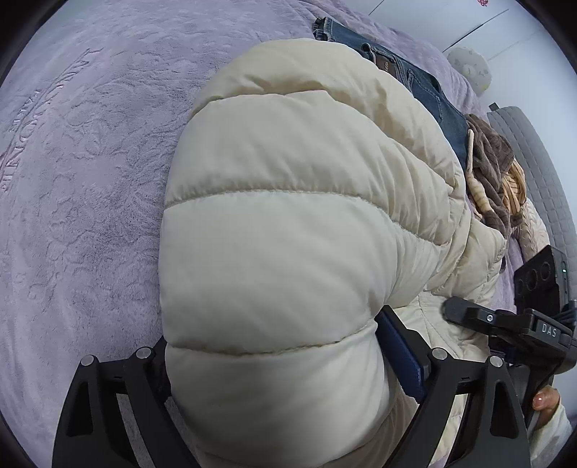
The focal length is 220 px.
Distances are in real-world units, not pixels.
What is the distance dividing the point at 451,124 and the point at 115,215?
618 mm

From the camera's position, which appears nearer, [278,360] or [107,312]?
[278,360]

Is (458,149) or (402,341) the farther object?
(458,149)

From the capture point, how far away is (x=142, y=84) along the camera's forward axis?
0.405 feet

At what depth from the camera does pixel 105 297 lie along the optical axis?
0.309 feet

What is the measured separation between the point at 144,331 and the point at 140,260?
0.136 feet

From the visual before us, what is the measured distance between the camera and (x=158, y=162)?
0.12 m

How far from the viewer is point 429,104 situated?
13.29 inches

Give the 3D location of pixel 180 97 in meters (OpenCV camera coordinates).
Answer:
(-0.092, -0.124, 0.139)

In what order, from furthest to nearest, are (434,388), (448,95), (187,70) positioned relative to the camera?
(448,95) → (187,70) → (434,388)

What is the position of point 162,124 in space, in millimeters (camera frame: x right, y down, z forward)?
(-96, -91, 129)

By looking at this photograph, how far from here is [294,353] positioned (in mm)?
60

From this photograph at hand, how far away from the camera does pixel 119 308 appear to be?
9.7 centimetres

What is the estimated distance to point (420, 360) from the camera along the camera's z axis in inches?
2.51

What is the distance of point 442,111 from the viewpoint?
353 mm

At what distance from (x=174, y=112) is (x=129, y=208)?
0.09 metres

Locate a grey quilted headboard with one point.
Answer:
[540,172]

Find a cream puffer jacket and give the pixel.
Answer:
[288, 234]

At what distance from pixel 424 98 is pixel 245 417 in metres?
0.55
